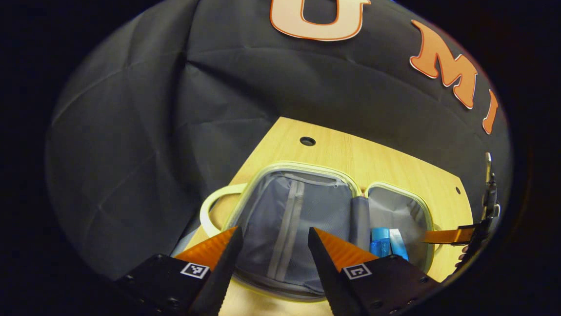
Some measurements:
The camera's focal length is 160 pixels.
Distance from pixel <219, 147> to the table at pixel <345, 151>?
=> Around 56.4 centimeters.
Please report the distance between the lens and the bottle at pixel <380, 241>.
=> Around 22.9 centimeters.
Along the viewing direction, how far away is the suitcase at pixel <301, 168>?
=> Around 34.3 centimeters.
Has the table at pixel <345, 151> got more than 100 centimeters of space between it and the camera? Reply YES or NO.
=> NO.
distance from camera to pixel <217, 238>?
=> Around 10.7 centimeters.
